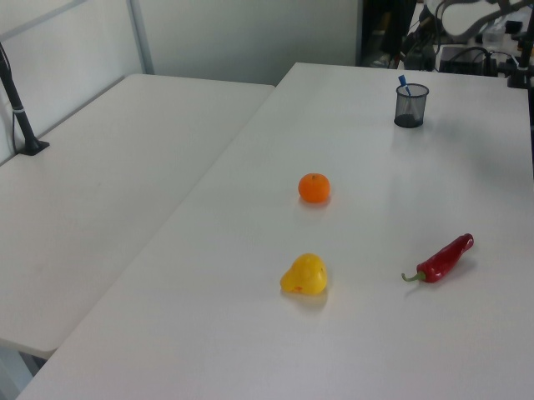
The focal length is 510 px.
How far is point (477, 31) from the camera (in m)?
1.077
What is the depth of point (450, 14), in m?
1.091
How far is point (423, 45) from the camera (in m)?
1.417
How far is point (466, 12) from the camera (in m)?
1.064
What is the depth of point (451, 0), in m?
1.093
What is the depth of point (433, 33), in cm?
128.3
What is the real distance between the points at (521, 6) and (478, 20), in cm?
8.8
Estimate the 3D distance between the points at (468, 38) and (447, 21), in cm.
5.9
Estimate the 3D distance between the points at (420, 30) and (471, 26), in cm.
23.4
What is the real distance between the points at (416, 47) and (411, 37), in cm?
4.8
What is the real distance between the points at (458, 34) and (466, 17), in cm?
4.2
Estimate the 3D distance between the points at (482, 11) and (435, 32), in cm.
24.1
